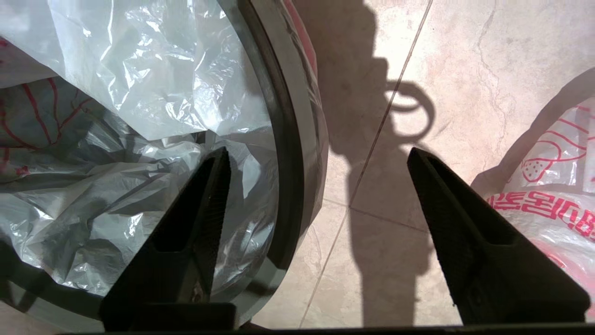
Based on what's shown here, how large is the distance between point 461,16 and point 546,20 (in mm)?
83

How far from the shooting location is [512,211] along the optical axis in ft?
1.022

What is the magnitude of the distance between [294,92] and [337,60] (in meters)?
0.283

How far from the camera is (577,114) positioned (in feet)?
0.985

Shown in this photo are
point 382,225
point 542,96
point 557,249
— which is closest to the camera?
point 557,249

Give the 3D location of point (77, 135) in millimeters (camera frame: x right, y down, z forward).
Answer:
(-191, -27, 256)

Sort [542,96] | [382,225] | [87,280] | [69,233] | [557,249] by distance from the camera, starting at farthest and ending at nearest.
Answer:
[382,225] > [542,96] > [557,249] > [69,233] > [87,280]

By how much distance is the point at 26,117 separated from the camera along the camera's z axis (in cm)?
22.1

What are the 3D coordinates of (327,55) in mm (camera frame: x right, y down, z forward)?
(34, -134, 360)

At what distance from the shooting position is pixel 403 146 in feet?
1.273

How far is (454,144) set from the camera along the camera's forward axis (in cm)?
37.5

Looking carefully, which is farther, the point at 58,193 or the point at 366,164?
the point at 366,164

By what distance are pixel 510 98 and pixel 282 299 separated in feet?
1.516

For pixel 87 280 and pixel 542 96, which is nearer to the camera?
pixel 87 280

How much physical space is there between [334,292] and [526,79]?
0.408 m

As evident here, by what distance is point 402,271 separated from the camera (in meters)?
0.469

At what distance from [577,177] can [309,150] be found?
325mm

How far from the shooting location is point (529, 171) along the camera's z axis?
327mm

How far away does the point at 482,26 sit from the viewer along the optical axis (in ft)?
1.043

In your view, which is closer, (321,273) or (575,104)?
(575,104)

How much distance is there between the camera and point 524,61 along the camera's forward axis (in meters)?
0.325

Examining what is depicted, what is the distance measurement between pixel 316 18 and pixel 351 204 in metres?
0.250

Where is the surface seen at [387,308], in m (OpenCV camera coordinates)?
(0.150, 0.239, 0.504)
